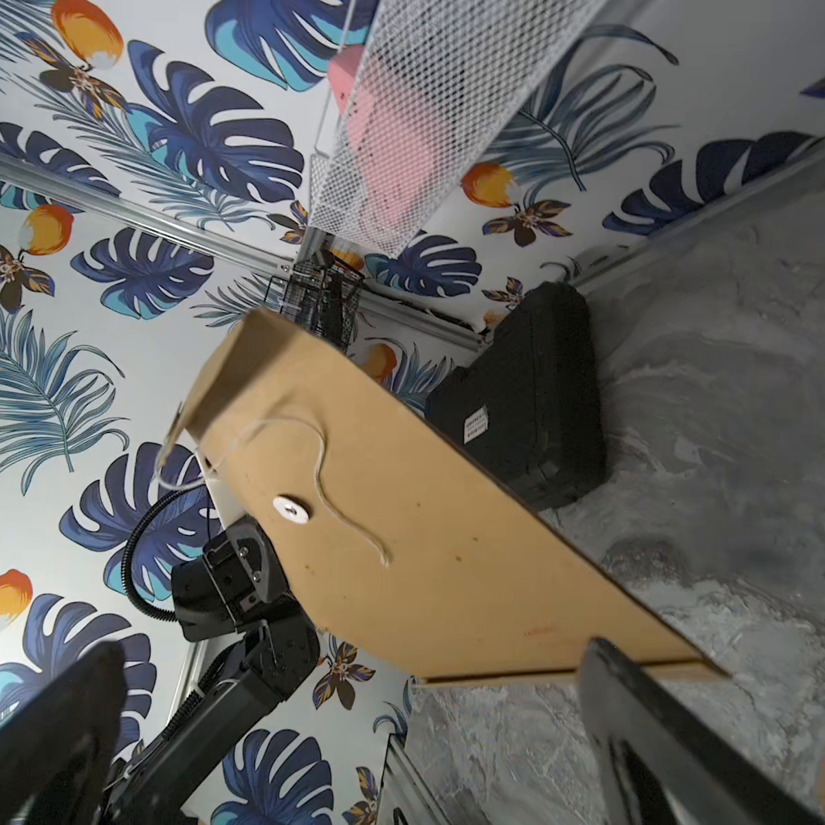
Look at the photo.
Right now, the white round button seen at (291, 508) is 24.5 centimetres from the gripper tips.
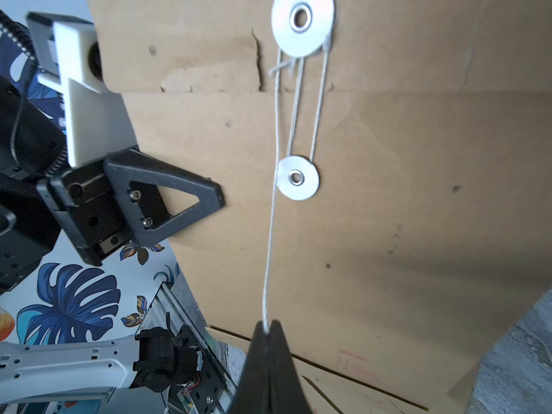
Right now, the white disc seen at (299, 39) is 10.9 centimetres from the gripper tips.
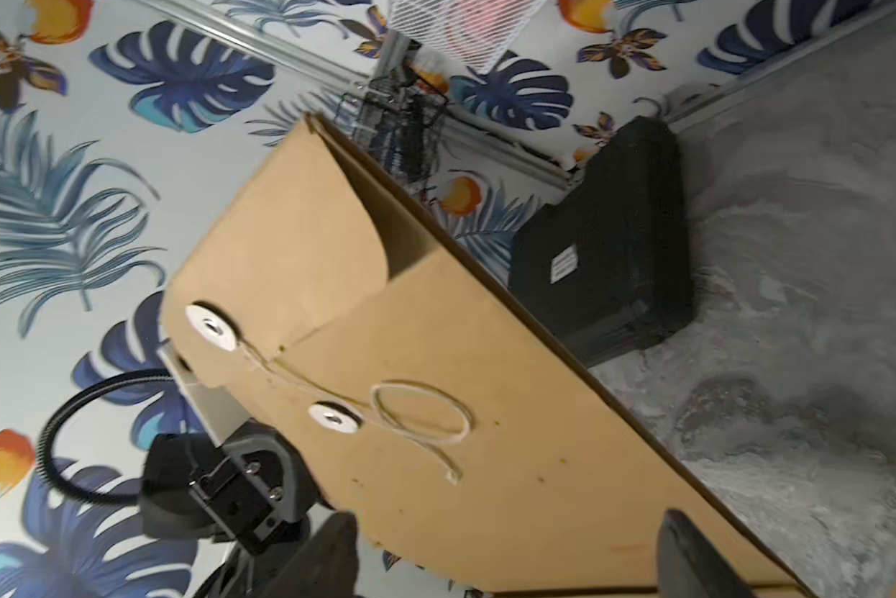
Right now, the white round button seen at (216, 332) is 17.9 centimetres from the gripper tips.
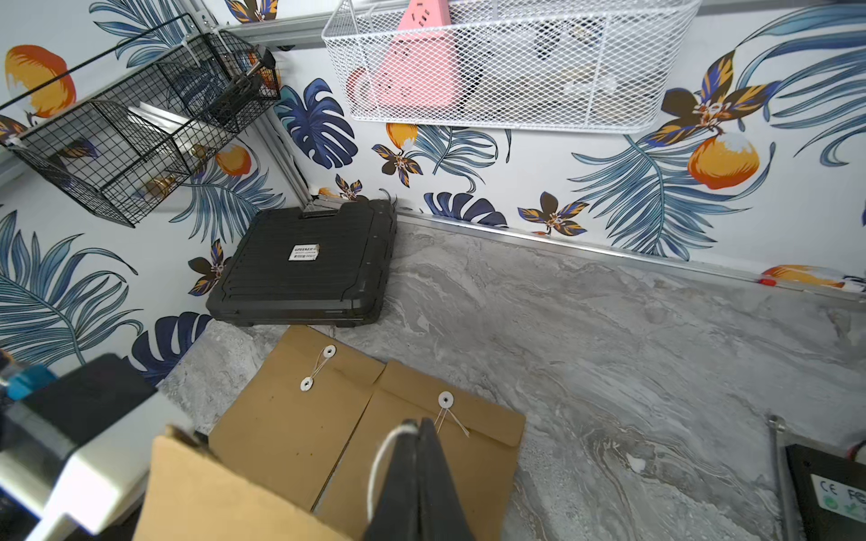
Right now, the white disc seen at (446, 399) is 42.4 centimetres from the gripper tips.
